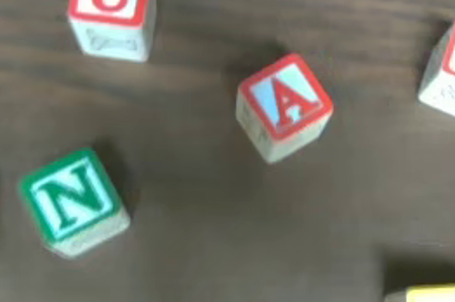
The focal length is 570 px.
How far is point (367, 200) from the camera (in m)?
0.254
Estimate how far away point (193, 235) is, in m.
0.240
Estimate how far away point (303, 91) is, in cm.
22.9
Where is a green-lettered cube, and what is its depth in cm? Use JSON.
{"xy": [70, 195], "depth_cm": 20.7}
